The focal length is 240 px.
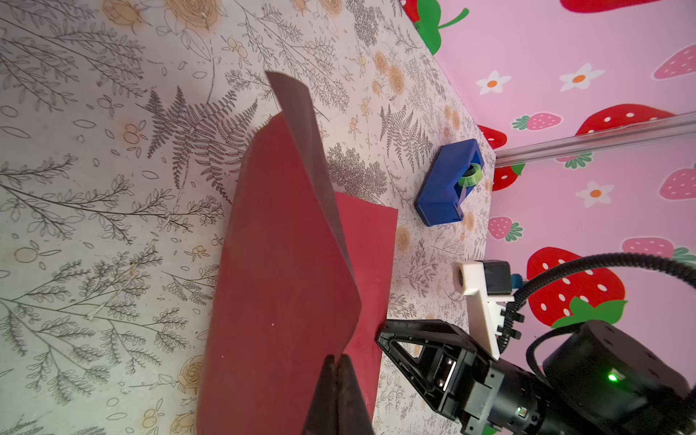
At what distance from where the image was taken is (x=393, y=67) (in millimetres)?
387

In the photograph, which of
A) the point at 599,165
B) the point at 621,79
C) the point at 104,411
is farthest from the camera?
the point at 599,165

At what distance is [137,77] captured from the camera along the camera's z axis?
18.5 centimetres

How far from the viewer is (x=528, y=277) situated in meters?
0.626

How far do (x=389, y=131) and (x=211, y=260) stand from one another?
0.306m

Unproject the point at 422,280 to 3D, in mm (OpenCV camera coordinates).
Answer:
(159, 91, 456)

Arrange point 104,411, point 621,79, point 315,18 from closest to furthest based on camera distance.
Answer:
1. point 104,411
2. point 315,18
3. point 621,79

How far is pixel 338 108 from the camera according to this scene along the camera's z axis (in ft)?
1.033

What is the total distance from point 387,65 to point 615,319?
0.662 m

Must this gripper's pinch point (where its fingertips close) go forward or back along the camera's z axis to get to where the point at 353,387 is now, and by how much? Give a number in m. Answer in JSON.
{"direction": "back", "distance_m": 0.019}

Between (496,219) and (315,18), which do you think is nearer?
(315,18)

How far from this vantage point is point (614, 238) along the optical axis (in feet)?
1.764

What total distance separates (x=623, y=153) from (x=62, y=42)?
0.938m

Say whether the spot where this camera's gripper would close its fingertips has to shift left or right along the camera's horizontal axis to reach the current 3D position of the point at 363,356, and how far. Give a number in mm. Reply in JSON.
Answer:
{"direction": "right", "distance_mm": 26}

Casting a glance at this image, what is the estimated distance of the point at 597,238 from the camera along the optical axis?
0.556 meters

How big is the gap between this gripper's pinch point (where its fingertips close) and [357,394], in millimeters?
24

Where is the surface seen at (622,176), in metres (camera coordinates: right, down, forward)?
(0.651, -0.111, 0.556)

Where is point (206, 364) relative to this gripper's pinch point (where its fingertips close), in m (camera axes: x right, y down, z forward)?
(-0.112, 0.059, 0.116)

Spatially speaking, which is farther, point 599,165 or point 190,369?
point 599,165

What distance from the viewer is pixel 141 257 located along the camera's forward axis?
188 mm

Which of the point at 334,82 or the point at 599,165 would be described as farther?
the point at 599,165

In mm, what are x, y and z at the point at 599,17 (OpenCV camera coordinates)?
(415, -314, 387)

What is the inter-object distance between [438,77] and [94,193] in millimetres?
549

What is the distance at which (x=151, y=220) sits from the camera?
0.629 ft

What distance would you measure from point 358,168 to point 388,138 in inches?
3.40

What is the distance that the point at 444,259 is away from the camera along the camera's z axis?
50.8 centimetres

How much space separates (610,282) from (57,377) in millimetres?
853
